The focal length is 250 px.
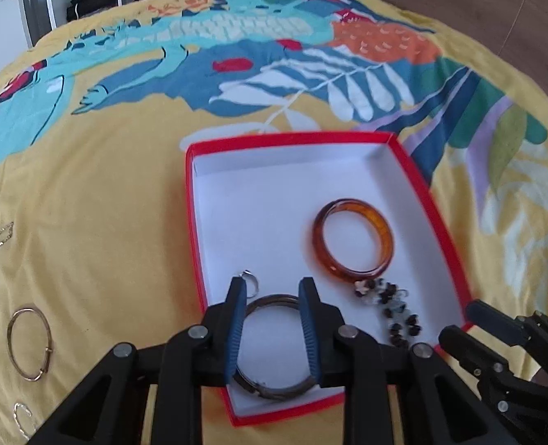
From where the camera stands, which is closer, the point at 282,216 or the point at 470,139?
the point at 282,216

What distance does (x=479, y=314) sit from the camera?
128mm

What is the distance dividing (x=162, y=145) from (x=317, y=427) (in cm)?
27.9

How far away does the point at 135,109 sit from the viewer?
25.1cm

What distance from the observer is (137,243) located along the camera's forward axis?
0.591ft

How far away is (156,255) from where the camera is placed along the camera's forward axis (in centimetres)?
17.8

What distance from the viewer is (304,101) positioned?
0.282 meters

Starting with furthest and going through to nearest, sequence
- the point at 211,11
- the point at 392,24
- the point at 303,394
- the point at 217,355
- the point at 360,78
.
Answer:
the point at 211,11
the point at 392,24
the point at 360,78
the point at 303,394
the point at 217,355

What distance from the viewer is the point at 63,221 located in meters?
0.177

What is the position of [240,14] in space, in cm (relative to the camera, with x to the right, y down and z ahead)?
(-8.5, -53.8, 48.1)

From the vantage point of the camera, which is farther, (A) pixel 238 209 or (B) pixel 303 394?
(A) pixel 238 209

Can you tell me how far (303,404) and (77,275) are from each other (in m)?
0.195

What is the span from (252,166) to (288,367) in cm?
17.1

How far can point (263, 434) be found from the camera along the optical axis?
12.5cm

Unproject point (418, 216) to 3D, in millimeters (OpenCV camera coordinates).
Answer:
(138, -5, 213)

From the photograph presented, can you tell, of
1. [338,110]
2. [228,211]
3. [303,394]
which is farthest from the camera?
[338,110]

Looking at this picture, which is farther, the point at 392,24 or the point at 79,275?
the point at 392,24

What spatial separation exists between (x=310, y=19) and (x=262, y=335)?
2.199ft

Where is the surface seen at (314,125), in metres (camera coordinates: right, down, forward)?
(0.046, -0.107, 0.263)

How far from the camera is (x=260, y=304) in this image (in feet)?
0.562

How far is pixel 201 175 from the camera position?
217mm

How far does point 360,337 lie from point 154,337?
141mm

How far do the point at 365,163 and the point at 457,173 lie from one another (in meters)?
0.138
